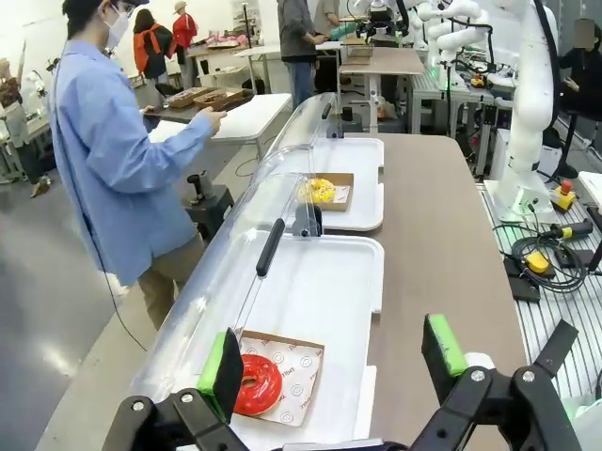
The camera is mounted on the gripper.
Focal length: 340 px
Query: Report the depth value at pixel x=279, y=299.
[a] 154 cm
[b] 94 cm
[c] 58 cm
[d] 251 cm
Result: [c]
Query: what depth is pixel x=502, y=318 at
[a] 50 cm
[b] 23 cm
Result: [a]
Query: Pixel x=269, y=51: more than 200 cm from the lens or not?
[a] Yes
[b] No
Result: [a]
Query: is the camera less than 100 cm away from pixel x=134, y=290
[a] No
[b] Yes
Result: [a]
